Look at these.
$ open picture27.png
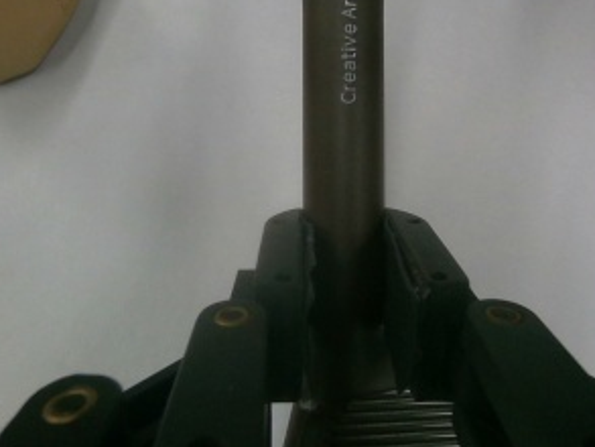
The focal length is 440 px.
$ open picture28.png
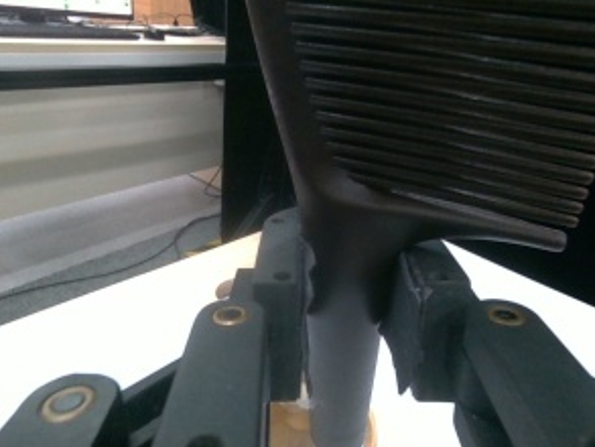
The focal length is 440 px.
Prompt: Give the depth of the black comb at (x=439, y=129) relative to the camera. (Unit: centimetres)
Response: Approx. 7.4 centimetres

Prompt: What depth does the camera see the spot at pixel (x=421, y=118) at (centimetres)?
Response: Approx. 7.4 centimetres

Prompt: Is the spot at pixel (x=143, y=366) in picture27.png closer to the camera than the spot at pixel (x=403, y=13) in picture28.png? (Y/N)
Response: N

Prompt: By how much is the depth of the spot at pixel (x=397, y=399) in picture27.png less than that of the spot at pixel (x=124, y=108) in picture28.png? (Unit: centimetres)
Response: 131.2 centimetres

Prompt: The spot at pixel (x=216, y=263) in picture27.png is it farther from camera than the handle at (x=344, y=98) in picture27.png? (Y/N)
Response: Y

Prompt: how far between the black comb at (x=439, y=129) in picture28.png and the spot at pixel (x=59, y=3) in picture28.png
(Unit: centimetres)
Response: Approx. 167.6 centimetres

